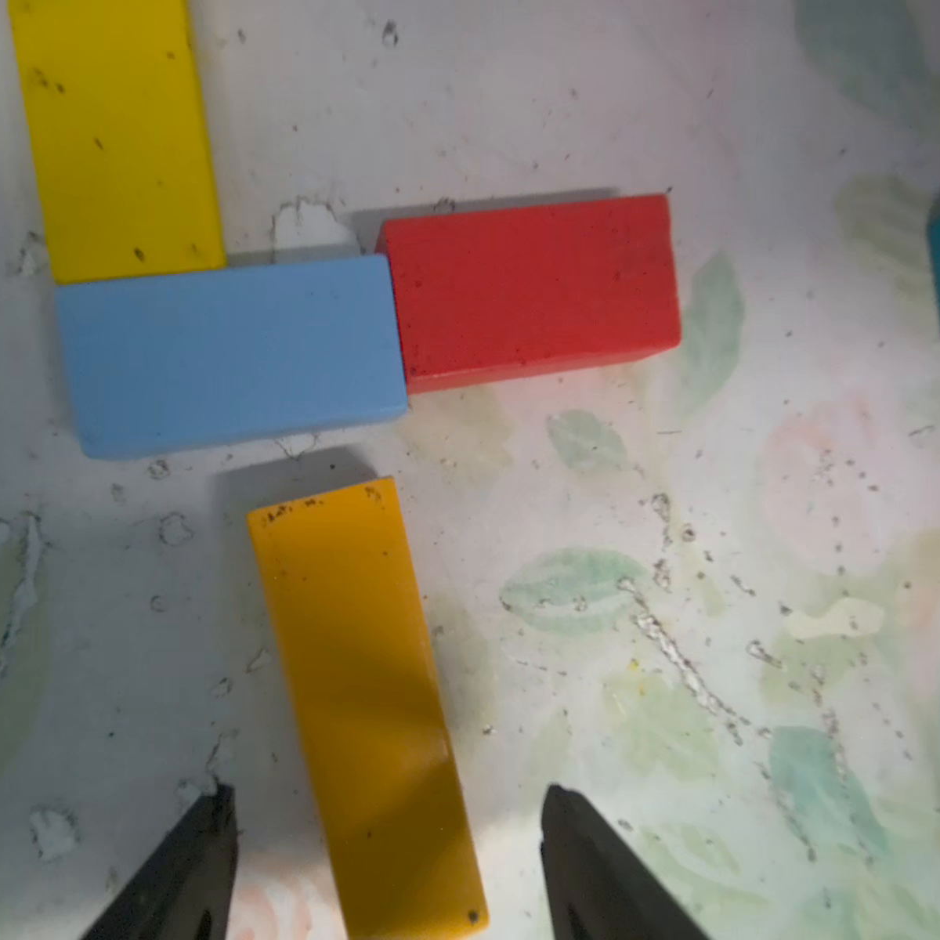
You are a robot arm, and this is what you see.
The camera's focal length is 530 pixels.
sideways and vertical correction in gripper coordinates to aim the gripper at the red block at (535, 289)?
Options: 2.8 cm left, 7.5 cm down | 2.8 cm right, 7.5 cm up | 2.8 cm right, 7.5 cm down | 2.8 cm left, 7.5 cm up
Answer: 2.8 cm right, 7.5 cm up
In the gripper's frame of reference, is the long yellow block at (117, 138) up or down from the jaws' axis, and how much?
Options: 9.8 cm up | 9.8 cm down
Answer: 9.8 cm up
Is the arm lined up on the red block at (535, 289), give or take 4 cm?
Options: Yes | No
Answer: No
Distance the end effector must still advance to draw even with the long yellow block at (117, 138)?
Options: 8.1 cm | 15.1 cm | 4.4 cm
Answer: 4.4 cm
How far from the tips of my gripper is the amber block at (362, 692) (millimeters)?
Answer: 18 mm
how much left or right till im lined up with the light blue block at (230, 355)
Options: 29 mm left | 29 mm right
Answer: 29 mm left
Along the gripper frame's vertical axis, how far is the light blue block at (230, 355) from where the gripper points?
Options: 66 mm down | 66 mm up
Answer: 66 mm up
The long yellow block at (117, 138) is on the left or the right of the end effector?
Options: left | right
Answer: left
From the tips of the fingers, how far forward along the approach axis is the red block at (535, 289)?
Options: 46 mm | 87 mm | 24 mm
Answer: 46 mm
